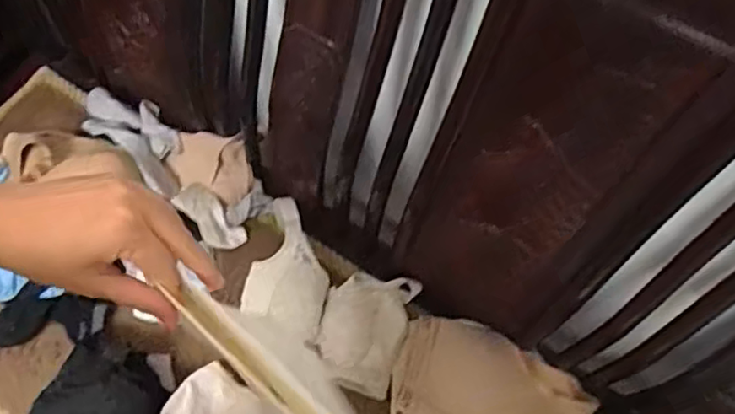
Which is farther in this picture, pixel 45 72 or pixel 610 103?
pixel 45 72

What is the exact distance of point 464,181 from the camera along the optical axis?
2.427ft

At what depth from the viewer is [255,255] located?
0.987m

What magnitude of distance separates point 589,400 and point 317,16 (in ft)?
2.154

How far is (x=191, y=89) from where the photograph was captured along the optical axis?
972 millimetres

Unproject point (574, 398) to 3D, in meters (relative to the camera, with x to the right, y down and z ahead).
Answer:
(0.288, 0.270, 0.906)

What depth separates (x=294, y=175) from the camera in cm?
99.2

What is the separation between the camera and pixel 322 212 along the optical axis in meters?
1.027

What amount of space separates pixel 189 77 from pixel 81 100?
0.962 ft

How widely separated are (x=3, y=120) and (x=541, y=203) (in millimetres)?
960

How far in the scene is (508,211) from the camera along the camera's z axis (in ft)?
2.383

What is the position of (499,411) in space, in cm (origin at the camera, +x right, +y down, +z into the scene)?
(17.7, 27.6, 86.0)

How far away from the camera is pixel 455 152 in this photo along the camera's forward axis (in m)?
0.726

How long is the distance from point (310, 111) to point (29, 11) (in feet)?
1.834

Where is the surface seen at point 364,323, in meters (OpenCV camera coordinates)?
(-0.006, 0.176, 0.943)

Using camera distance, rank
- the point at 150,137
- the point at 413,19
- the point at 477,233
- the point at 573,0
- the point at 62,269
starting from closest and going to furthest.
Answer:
the point at 62,269
the point at 573,0
the point at 413,19
the point at 477,233
the point at 150,137

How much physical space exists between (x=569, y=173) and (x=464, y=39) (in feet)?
0.564

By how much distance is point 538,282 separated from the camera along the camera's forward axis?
2.547ft

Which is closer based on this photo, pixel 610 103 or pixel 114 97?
pixel 610 103

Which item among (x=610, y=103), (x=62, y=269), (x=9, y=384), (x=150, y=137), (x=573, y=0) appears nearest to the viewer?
(x=62, y=269)

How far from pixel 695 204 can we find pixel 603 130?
0.146m

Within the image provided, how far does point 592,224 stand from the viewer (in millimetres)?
678
